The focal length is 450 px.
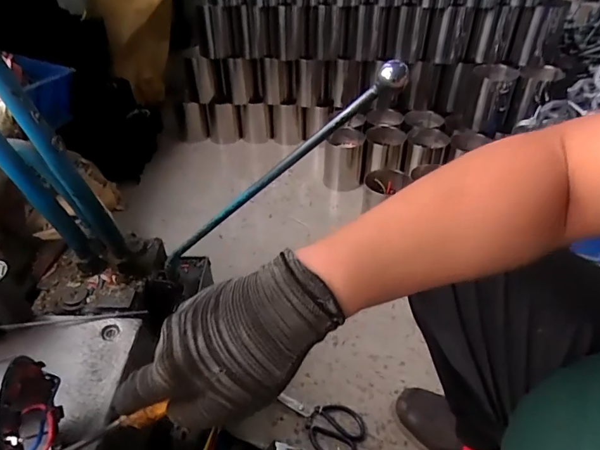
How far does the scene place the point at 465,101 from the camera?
4.658ft

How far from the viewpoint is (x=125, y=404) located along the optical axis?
31.7 centimetres

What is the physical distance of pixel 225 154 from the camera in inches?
64.65

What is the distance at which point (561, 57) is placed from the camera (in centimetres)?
139.3

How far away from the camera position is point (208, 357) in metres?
0.282

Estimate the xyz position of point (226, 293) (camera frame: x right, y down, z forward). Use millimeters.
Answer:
(-52, 48, 313)

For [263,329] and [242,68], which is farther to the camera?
[242,68]

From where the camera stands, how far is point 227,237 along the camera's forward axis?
4.199ft

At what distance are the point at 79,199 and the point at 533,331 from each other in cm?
55.4

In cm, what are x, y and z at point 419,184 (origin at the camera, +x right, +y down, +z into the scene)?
(9.5, -3.2, 36.6)

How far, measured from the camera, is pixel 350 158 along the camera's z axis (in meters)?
1.400

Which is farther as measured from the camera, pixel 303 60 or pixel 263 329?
pixel 303 60

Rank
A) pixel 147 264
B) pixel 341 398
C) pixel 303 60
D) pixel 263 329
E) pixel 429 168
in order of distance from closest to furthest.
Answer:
pixel 263 329 → pixel 147 264 → pixel 341 398 → pixel 429 168 → pixel 303 60

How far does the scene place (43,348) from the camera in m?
0.457

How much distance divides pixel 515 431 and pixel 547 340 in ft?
0.449

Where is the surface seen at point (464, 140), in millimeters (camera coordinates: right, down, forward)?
(486, -251, 1361)

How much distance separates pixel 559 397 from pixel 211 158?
4.611ft

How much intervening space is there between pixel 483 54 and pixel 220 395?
146.4cm

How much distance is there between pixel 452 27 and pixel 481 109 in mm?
258

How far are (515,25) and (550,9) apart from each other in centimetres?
8.5

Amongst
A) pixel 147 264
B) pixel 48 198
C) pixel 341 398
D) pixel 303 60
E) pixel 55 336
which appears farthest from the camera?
pixel 303 60

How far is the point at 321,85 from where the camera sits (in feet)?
5.007
